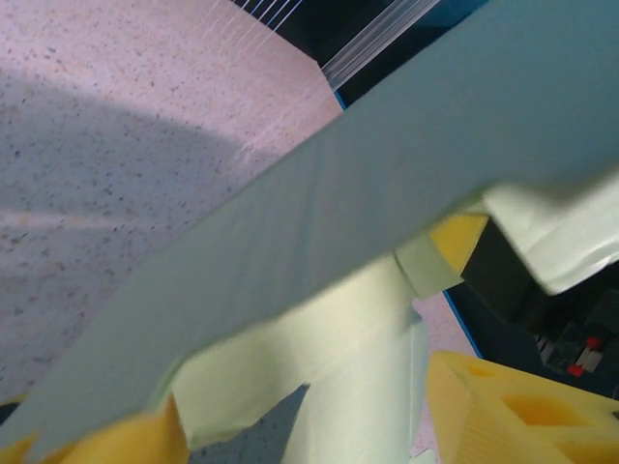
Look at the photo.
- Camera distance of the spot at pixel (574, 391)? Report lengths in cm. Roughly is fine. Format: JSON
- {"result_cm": 7}
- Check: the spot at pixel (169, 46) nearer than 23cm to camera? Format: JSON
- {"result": false}
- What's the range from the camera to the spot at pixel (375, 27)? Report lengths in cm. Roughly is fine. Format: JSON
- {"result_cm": 68}
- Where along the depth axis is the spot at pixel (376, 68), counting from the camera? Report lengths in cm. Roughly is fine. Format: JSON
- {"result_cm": 71}
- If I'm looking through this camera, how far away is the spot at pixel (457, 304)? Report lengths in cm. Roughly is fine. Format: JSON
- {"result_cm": 62}
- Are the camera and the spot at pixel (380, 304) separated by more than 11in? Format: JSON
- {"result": false}
